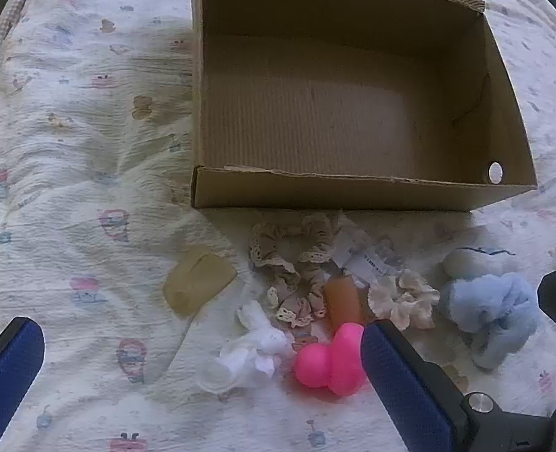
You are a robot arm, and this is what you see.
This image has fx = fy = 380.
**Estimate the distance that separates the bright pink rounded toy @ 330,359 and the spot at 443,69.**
approx. 0.337 m

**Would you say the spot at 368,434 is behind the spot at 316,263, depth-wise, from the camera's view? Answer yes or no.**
no

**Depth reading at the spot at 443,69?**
approx. 0.377 m

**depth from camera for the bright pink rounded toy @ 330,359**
approx. 0.220 m

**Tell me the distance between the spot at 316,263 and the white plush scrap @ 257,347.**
approx. 0.075 m

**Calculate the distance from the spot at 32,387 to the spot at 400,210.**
approx. 0.308 m

